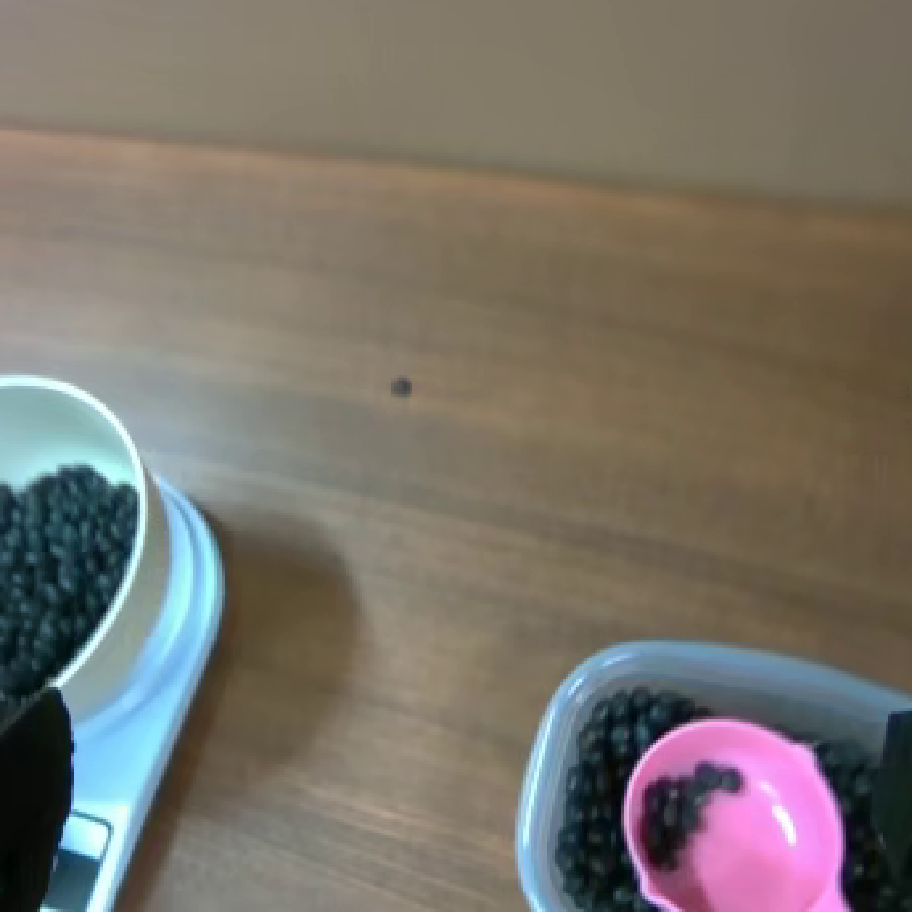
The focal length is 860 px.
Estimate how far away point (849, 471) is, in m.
0.423
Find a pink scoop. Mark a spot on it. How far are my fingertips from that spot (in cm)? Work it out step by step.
Where the fingertips would meet: at (486, 749), depth ~ 9.5 cm
Pink scoop: at (733, 820), depth ~ 32.5 cm
Forward = object depth - fingertip depth = 32.5 - 9.5 = 23.0 cm
Right of the fingertips ~ 9.3 cm
Down from the fingertips ~ 11.2 cm
Distance = sqrt(forward**2 + right**2 + down**2) = sqrt(23.0**2 + 9.3**2 + 11.2**2) = 27.2 cm
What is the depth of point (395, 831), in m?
0.376
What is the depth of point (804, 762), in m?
0.308
